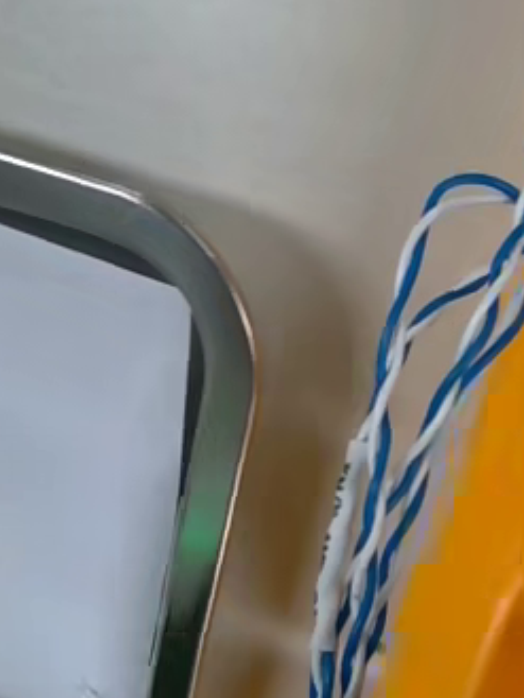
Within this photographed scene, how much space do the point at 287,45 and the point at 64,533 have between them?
14.8cm

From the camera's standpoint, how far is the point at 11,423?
23.8 cm

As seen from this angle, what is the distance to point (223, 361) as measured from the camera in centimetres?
17.7

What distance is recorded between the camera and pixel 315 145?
189 millimetres

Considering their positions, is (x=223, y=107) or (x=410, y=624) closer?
(x=410, y=624)

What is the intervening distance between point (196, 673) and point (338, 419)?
0.08 m

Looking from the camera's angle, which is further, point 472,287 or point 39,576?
point 39,576

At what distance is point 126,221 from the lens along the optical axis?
171 mm

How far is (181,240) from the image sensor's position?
0.17m

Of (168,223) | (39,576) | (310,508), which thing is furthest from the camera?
(39,576)

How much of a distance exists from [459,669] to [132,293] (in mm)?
117

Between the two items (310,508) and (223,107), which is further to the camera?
(310,508)

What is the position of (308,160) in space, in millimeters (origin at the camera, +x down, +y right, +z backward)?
(-42, 11, -191)

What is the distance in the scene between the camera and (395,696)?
151 millimetres

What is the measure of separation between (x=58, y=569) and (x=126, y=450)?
0.05 meters

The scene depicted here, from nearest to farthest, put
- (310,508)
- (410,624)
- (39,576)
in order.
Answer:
(410,624) < (310,508) < (39,576)

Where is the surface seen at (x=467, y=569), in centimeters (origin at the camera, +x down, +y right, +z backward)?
(3.7, 3.5, -13.6)

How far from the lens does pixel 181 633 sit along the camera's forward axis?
0.684 feet

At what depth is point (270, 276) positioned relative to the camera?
20.3cm

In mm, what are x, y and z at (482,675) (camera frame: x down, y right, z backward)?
(59, 40, -144)

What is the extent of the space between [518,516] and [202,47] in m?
0.12

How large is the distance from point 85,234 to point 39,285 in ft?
0.14

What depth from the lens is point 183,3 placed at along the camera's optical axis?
18.9 centimetres
